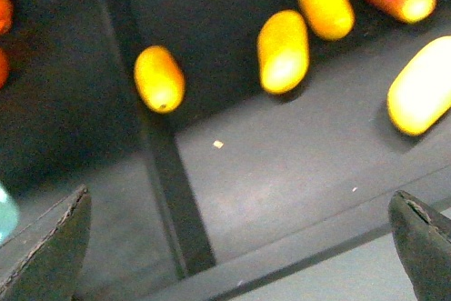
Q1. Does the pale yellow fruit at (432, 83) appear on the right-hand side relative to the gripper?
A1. Yes.

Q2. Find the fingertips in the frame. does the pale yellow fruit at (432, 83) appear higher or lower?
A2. Higher.

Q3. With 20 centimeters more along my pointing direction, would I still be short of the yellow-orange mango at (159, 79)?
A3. Yes.

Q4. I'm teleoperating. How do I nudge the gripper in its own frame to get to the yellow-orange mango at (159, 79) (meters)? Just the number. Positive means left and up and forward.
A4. (0.081, -0.138, 0.397)

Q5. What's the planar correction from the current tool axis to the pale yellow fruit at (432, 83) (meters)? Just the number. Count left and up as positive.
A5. (-0.230, -0.090)

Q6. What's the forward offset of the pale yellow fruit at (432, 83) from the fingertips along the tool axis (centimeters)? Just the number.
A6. 28.0

